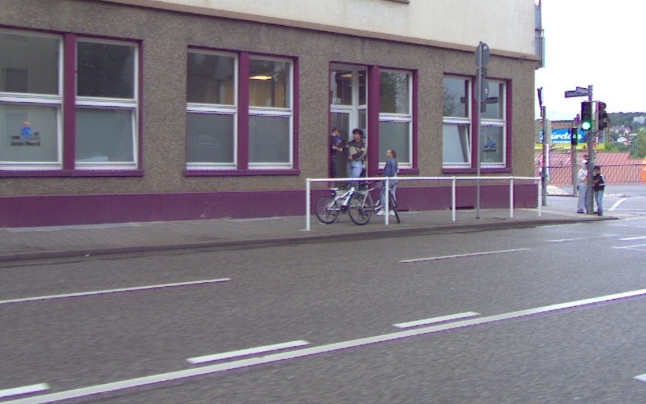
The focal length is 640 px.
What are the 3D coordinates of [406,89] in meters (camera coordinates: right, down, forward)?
(2.23, -2.98, 17.81)

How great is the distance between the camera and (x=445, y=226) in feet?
48.6

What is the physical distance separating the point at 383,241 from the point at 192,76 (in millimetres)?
9494

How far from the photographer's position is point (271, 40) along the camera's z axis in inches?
575

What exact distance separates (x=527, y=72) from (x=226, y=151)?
1107 centimetres

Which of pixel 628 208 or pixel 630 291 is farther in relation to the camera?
pixel 628 208

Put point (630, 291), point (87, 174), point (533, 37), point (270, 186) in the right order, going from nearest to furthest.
point (630, 291)
point (87, 174)
point (270, 186)
point (533, 37)

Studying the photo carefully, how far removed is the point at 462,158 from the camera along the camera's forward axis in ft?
63.9

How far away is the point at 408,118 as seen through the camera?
17.9 metres

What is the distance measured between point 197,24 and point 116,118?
267 cm

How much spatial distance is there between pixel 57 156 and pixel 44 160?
0.27 meters

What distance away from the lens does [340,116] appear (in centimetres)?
1745

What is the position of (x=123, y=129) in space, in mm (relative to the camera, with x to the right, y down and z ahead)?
(-4150, -1430, 12779)

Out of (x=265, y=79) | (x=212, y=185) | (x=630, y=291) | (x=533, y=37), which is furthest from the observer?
(x=533, y=37)

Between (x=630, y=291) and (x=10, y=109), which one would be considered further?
(x=10, y=109)

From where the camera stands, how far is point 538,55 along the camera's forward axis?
22.4 meters

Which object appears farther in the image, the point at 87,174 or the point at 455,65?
the point at 455,65

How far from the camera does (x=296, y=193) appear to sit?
50.1 feet

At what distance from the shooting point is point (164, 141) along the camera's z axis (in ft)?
42.9

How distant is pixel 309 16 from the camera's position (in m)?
15.3

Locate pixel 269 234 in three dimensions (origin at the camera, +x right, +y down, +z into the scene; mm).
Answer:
(-1010, 579, 12014)

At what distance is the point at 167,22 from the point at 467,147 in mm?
10177

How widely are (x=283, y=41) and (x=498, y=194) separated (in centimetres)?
870
